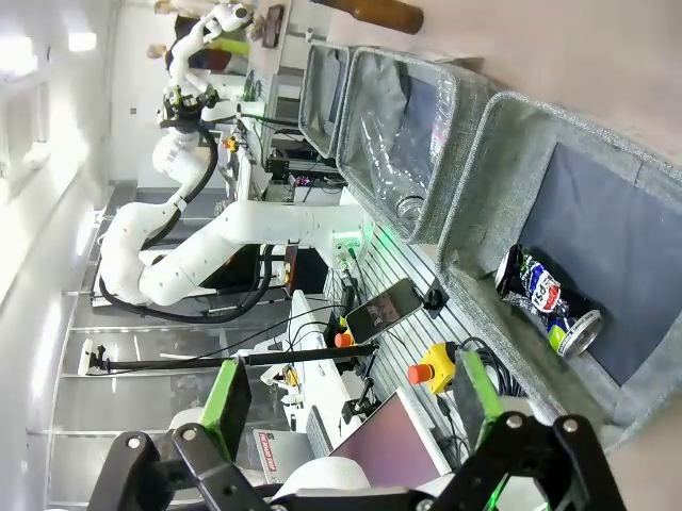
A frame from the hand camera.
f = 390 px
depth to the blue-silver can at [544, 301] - 34 centimetres
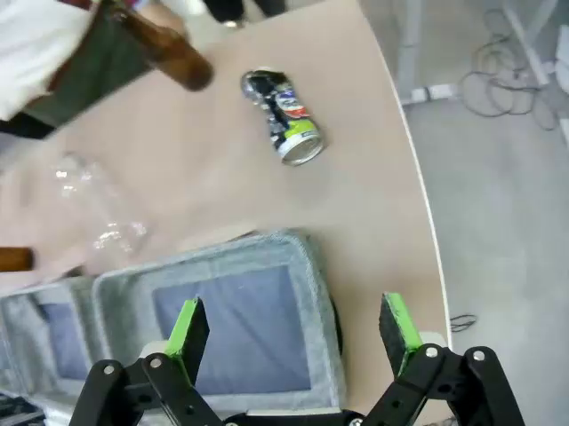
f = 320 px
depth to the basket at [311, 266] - 29 centimetres
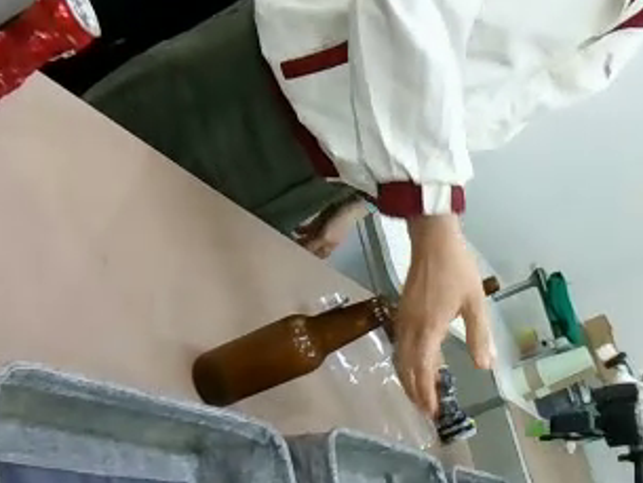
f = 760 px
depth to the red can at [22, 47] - 52 centimetres
